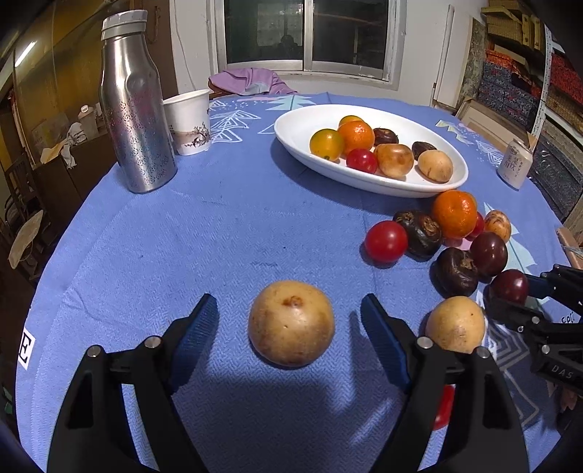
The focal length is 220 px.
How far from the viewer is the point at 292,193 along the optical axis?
0.21 meters

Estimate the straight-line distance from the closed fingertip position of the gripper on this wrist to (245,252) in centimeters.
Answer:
5.1

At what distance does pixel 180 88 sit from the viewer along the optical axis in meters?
1.03

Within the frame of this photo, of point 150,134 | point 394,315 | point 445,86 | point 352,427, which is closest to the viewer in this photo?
point 352,427

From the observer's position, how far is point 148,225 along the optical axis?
17.9 centimetres

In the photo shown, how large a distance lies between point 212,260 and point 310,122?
0.25 m

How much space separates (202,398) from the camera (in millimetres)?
92

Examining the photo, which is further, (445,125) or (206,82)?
(206,82)

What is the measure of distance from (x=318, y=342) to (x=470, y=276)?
124mm

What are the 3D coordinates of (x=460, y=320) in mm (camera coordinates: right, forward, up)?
(97, 93, -46)

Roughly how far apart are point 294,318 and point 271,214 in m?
0.11

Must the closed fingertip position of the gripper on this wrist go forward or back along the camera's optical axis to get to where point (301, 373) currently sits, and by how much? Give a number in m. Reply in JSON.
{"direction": "back", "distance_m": 0.025}

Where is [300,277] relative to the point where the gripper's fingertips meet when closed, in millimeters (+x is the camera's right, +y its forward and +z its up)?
(8, 17, 9)

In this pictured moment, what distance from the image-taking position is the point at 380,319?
0.09 m

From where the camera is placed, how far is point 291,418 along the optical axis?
88mm

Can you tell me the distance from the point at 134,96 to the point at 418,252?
28.8cm

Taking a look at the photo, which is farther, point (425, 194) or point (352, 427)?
point (425, 194)

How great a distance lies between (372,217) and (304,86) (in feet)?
4.25

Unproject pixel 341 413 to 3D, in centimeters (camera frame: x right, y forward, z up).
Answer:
(2.8, 8.9, -9.1)

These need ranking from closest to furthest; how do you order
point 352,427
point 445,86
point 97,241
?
point 352,427 < point 97,241 < point 445,86

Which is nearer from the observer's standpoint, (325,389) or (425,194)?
(325,389)

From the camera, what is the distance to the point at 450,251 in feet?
0.44

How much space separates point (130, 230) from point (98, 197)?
10.7cm

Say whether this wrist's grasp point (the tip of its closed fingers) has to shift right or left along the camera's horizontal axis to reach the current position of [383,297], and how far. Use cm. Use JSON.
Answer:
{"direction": "right", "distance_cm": 6.4}

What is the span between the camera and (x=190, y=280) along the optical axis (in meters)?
0.14

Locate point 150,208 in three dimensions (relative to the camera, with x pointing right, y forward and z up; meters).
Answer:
(-0.141, 0.197, 0.032)

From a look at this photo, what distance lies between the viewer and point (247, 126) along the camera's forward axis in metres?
0.33
